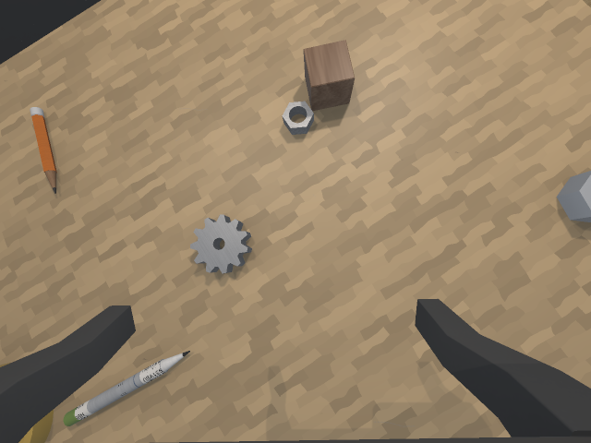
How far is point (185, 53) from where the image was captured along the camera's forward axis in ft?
0.91

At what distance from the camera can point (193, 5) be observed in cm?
28.6

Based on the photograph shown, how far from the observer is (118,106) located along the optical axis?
0.901 ft

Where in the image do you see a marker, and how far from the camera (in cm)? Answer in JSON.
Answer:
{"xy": [121, 389], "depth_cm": 22.2}

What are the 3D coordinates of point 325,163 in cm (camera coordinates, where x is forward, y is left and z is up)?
(24.9, -2.9, 5.5)

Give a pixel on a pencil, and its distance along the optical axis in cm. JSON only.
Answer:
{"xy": [44, 146], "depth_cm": 26.5}

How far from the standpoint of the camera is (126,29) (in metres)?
0.29

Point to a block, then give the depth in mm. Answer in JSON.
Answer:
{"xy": [329, 75], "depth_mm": 221}

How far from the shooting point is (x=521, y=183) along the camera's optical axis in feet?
0.76

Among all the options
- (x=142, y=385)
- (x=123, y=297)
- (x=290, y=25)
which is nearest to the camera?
(x=142, y=385)

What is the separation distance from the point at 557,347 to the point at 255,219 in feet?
0.90

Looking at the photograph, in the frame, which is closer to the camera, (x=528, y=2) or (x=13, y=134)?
(x=528, y=2)

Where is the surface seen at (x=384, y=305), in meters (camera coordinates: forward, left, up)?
(0.227, -0.077, -0.072)

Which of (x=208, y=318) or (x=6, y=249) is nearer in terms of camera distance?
(x=208, y=318)

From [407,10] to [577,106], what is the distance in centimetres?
18.2

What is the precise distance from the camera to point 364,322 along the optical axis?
226 mm

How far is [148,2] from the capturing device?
29.1cm

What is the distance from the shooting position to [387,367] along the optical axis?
219 mm

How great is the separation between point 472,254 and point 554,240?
0.07 m

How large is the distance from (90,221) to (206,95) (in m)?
0.17

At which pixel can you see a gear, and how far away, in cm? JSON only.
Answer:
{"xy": [213, 241], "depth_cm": 23.0}

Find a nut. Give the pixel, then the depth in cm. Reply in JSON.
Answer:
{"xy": [295, 111], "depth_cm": 25.2}
